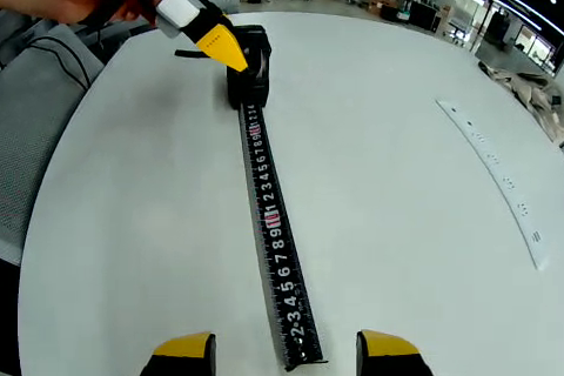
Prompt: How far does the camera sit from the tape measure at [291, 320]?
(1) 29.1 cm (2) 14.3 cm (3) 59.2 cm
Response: 2

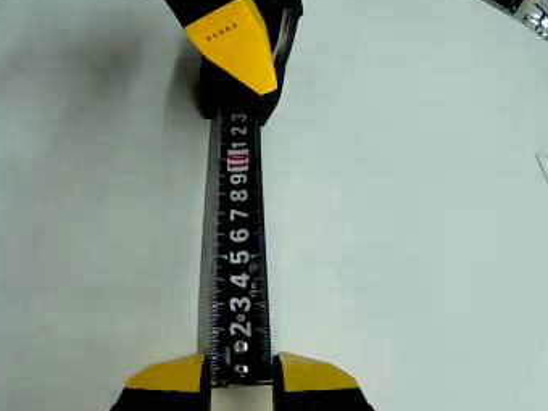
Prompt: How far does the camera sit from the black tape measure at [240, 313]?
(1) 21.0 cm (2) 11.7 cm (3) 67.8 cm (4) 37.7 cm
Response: 2

